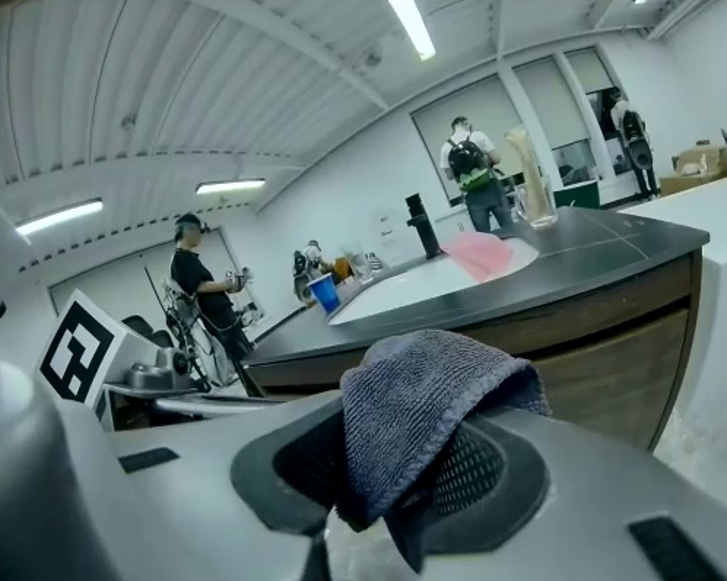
What's the distance from my viewpoint to pixel (278, 196)? Report lengths in m. Tell me briefly.
Roughly 4.396 meters from the viewpoint.

Determine the distance from pixel (383, 257) to pixel (542, 218). Report lengths in m. Tell me briefly.
My estimate is 3.624 meters.

farther from camera: pixel (327, 367) or pixel (504, 364)? Tell me briefly.
Pixel (327, 367) is farther.

please estimate depth for pixel (330, 193)
Report lengths in m. Tell me briefly.
Roughly 3.916 meters from the viewpoint.

Looking at this photo, what's the depth of pixel (383, 257)? Report lengths in m. Tell me briefly.
Depth: 3.963 meters.

How far away does pixel (542, 218) sit from the point where this was shot? Report lengths in m. Tell me briefly.
Roughly 0.366 meters.

